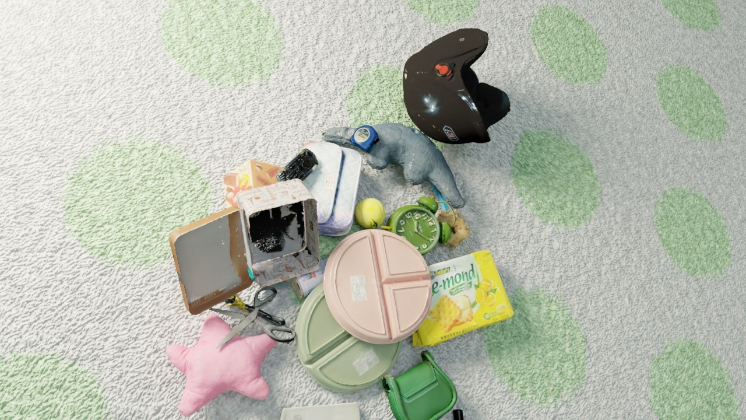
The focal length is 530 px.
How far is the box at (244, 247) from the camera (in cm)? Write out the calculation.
Edge pixels: (175, 268), (317, 216)
Real span parallel to the image plane: about 27.2 cm
Span in pixels = sqrt((317 - 175)^2 + (268 - 216)^2) = 151 px
Distance from the camera = focal length * real span / span in pixels = 530 * 27.2 / 151 = 95.5 cm
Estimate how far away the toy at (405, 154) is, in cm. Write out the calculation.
Edge pixels: (322, 133), (464, 202)
Real span parallel to the image plane: about 35.5 cm
Span in pixels = sqrt((464 - 322)^2 + (202 - 133)^2) = 158 px
Distance from the camera = focal length * real span / span in pixels = 530 * 35.5 / 158 = 119.1 cm
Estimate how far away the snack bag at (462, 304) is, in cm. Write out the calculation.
Edge pixels: (412, 341), (511, 305)
Real span parallel to the image plane: about 22.5 cm
Span in pixels = sqrt((511 - 412)^2 + (341 - 305)^2) = 105 px
Distance from the camera = focal length * real span / span in pixels = 530 * 22.5 / 105 = 113.6 cm
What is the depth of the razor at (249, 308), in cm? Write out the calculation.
Edge pixels: (225, 299), (285, 324)
Real span parallel to the image plane: about 12.4 cm
Span in pixels = sqrt((285 - 225)^2 + (324 - 299)^2) = 65 px
Distance from the camera = focal length * real span / span in pixels = 530 * 12.4 / 65 = 101.1 cm
